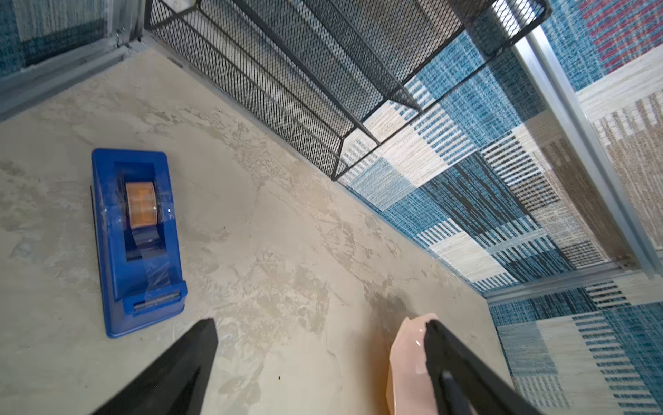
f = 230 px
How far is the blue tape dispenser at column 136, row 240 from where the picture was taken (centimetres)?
Around 21.2 centimetres.

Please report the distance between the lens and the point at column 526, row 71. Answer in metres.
Looks like 0.339 metres.

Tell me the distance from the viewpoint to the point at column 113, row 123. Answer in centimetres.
Somewhere near 29.4 centimetres.

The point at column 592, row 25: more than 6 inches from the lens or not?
Yep

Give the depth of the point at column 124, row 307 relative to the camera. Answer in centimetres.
That's 17.6 centimetres.

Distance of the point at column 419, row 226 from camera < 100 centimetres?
Yep

